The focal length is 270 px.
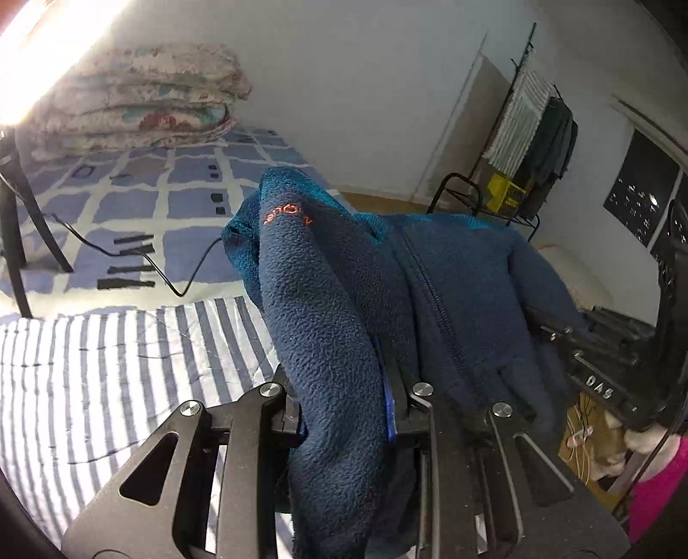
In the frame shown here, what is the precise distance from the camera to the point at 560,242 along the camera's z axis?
2.103 m

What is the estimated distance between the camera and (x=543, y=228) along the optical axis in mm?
2229

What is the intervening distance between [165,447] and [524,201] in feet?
8.072

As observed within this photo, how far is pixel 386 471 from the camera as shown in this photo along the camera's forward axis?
6.6 cm

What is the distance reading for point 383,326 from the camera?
118 mm

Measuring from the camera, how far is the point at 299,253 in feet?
0.342

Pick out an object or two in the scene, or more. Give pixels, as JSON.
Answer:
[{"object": "blue-and-white striped bedsheet", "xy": [108, 366]}]

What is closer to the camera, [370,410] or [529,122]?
[370,410]

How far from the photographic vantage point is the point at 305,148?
1235 mm

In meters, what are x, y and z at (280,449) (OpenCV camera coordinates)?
(-0.021, 0.056, 0.068)

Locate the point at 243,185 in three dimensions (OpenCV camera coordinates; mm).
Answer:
(-230, -197, 532)

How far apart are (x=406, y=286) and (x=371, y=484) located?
0.102 metres

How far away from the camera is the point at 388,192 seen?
1732 mm

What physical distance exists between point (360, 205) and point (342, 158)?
0.296 m

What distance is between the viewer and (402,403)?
0.074 m

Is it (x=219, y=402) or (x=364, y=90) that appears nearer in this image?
(x=219, y=402)

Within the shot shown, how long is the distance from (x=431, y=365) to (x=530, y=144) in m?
2.120

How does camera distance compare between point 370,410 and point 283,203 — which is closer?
point 370,410
